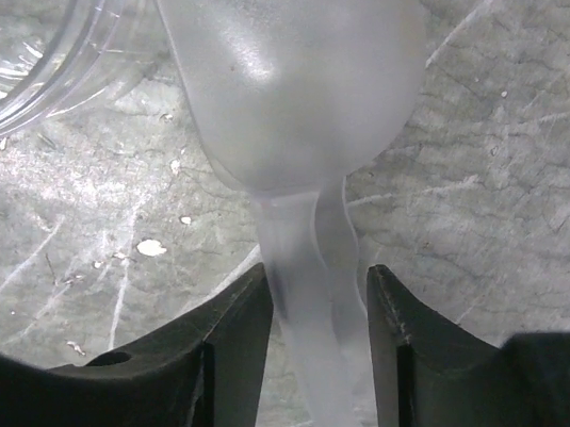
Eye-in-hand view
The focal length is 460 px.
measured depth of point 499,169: 5.8 inches
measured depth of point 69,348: 6.6 inches
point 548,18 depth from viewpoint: 5.2 inches
